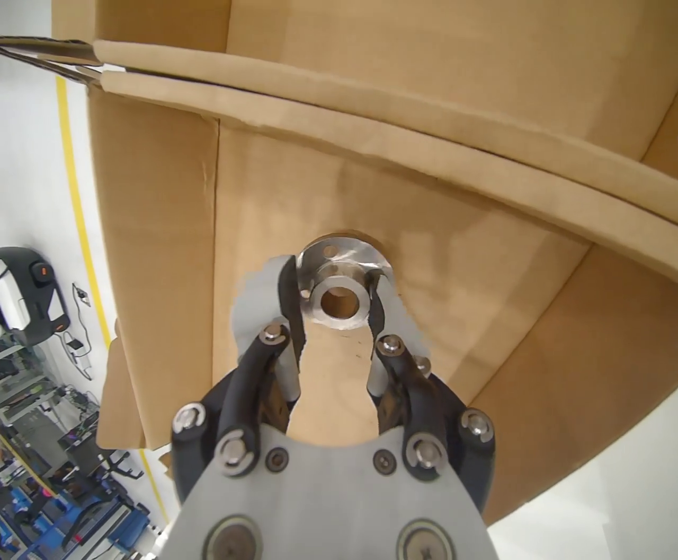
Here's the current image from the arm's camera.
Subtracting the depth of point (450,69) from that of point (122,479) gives 247.6 cm.
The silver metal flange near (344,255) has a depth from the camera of 12.7 cm.
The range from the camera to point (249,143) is 14.5 cm.
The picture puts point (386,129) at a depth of 6.3 cm.
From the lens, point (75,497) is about 217.2 cm away.
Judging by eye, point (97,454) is 241.4 cm from the camera.
